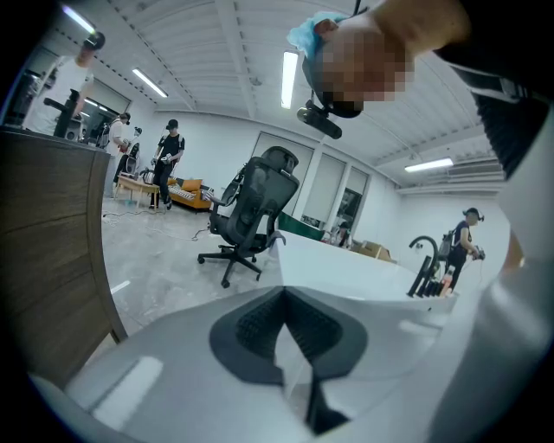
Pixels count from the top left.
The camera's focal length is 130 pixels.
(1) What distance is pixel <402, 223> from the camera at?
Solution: 3.21 m
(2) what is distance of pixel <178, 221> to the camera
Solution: 1.77 m
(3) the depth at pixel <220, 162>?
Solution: 3.02 m
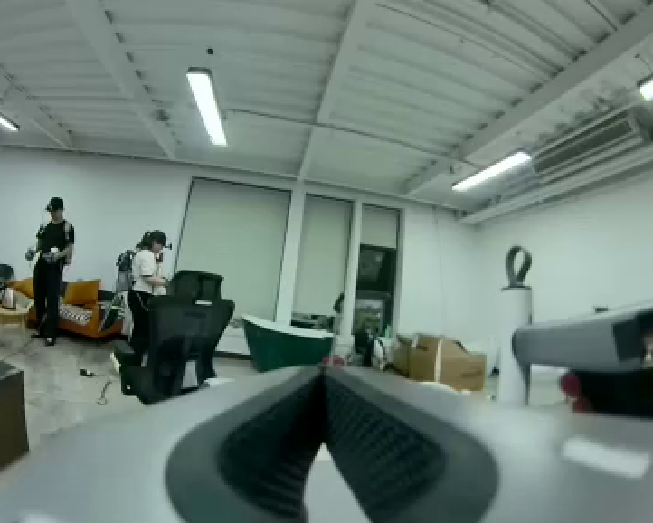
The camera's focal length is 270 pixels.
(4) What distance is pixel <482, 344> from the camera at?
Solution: 3.71 m
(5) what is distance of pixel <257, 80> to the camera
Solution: 2.05 m
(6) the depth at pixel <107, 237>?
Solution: 3.23 m
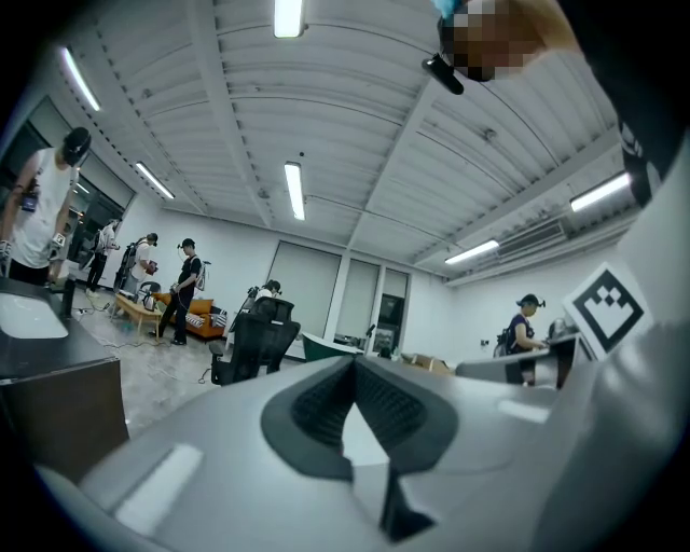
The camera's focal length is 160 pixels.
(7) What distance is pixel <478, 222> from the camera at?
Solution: 2.08 m
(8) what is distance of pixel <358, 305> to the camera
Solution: 3.72 m
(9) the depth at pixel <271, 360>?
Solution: 1.06 m
